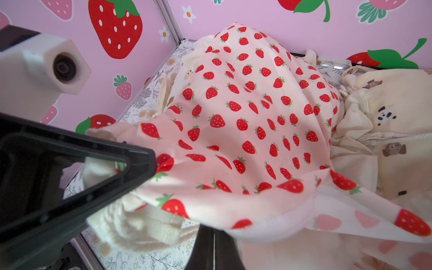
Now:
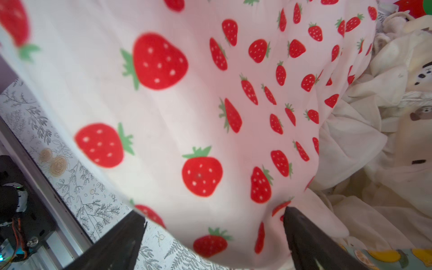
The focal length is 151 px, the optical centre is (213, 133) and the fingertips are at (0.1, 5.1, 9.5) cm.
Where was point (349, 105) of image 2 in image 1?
[337, 147]
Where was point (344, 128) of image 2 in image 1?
[343, 166]
